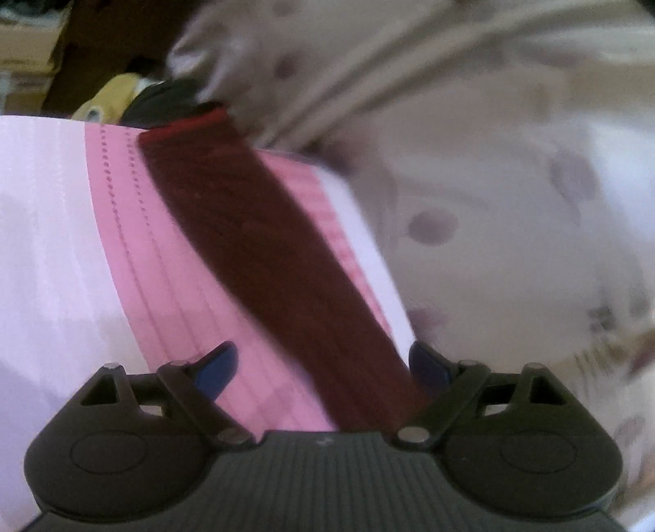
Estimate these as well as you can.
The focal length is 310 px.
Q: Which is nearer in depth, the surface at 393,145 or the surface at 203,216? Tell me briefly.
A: Pretty sure it's the surface at 203,216.
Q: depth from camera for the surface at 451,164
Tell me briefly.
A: Close to 38.8 cm.
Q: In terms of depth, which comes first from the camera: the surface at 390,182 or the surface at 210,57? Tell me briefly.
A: It looks like the surface at 390,182 is nearer.
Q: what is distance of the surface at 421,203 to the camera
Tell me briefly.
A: Somewhere near 43.1 cm.
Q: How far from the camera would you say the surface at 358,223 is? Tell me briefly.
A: Approximately 41.9 cm.
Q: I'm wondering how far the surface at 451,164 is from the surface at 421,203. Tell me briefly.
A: That's roughly 7.5 cm.
